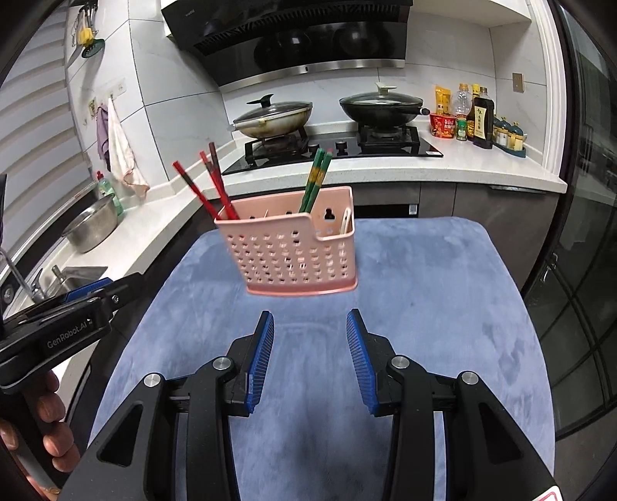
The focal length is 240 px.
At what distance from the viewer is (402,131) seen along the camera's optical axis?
790mm

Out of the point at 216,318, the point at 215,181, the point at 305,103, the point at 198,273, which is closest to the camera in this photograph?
the point at 215,181

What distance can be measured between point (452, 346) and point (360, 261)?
21.4 centimetres

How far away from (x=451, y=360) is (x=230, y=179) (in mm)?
764

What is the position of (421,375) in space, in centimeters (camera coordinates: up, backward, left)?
(-4.1, -7.0, -3.9)

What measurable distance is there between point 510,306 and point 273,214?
41.0cm

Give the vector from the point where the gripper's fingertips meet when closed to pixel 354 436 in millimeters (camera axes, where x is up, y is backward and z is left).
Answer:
(-158, -78, -48)

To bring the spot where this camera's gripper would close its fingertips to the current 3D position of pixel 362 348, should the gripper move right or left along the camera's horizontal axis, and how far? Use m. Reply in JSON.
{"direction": "right", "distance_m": 0.020}

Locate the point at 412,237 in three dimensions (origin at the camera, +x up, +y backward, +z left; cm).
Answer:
(4.3, -44.0, -20.2)

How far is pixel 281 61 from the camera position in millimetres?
786

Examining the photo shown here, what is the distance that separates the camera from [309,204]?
0.905ft

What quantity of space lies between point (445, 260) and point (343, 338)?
23.3cm

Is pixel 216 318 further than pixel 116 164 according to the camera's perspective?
No

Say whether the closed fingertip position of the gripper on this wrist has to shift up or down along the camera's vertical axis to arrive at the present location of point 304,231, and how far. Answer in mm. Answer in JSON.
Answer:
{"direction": "up", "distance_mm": 72}

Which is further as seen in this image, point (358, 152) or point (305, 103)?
point (305, 103)

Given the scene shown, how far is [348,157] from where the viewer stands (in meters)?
0.70

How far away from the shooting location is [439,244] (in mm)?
411

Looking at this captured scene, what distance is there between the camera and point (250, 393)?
0.227ft

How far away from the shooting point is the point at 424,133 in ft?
3.05

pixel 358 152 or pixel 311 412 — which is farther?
pixel 358 152

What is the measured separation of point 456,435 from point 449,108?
129.5 cm

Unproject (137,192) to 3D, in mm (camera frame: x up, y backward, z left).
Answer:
(258, -720, 665)

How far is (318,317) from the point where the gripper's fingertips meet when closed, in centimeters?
21.9

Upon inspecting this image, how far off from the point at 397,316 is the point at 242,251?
0.24 meters

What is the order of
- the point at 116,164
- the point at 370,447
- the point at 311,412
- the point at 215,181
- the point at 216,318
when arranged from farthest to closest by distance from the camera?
the point at 116,164 > the point at 216,318 > the point at 215,181 > the point at 311,412 > the point at 370,447

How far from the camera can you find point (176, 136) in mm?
721

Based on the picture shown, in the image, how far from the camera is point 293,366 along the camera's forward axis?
0.29m
